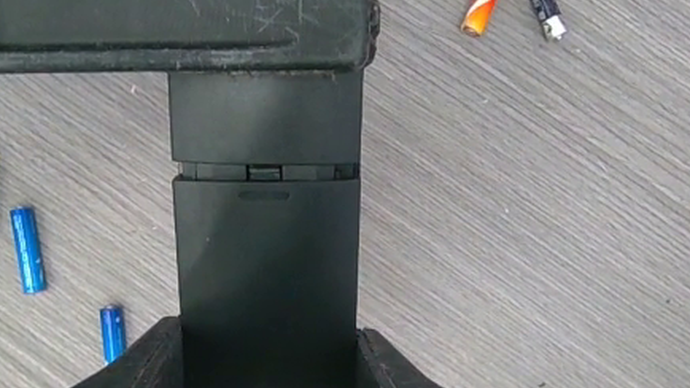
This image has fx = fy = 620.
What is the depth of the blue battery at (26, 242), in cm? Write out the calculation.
Real span: about 4.3 cm
Edges: (21, 207), (35, 293)
Apparent span = sqrt((35 - 21)^2 + (293 - 207)^2) = 87 px
Distance from the camera = focal length * real span / apparent span = 620 * 4.3 / 87 = 30.6 cm
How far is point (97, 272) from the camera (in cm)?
31.5
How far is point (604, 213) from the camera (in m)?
0.30
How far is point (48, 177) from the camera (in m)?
0.31
